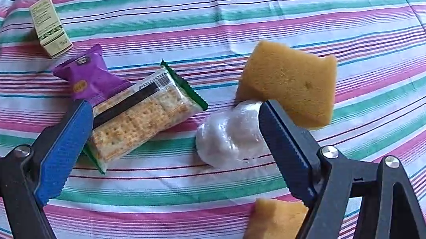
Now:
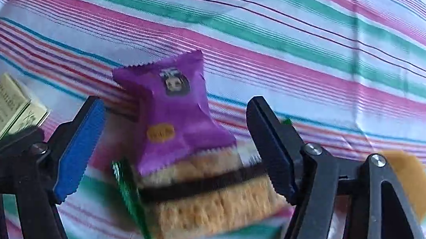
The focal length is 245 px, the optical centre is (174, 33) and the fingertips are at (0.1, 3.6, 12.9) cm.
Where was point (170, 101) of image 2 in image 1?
[81, 68]
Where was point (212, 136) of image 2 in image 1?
[112, 82]
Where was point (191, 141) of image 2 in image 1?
[101, 89]
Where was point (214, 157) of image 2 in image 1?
[118, 95]
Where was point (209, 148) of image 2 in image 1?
[116, 93]
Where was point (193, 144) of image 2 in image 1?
[103, 91]
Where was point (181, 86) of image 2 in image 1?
[86, 60]
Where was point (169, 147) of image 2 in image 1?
[87, 94]
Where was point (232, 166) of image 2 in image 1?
[129, 96]
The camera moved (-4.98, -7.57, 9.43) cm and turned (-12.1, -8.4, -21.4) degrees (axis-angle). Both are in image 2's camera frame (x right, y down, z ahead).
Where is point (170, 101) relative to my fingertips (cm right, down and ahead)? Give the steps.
In image 1: (81, 68)
Lens distortion: small
Without the rotation = (81, 68) rotated by (12.1, 8.4, 21.4) degrees = (122, -12)
Parallax in y = -12 - 101 = -113 px
Pixels from centre = -12 - 33 = -45 px
Depth = (focal length * move down - pixels from centre * move ahead) / parallax = (245 * (-7.57) - (-45) * 9.43) / (-113) = (-1854.65 - (-424.35)) / (-113) = -1430.3 / (-113) = 12.7 cm
Right of the camera ~ -0.3 cm
Down from the camera ~ 3.7 cm
Offset = (right, down, depth) - fingertips = (-0.3, 3.7, 12.7) - (0.1, 3.6, 12.9) = (-0.4, 0.1, -0.2) cm
Between the fingers? yes
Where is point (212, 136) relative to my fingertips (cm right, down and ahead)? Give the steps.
In image 1: (112, 82)
Lens distortion: small
Without the rotation = (112, 82) rotated by (12.1, 8.4, 21.4) degrees = (145, 12)
Parallax in y = 12 - 136 = -124 px
Pixels from centre = 12 - 33 = -21 px
Depth = (focal length * move down - pixels from centre * move ahead) / parallax = (245 * (-7.57) - (-21) * 9.43) / (-124) = (-1854.65 - (-198.03)) / (-124) = -1656.62 / (-124) = 13.4 cm
Right of the camera ~ 2.2 cm
Down from the camera ~ 6.1 cm
Offset = (right, down, depth) - fingertips = (2.2, 6.1, 13.4) - (0.1, 3.6, 12.9) = (2.1, 2.5, 0.5) cm
Between the fingers? no
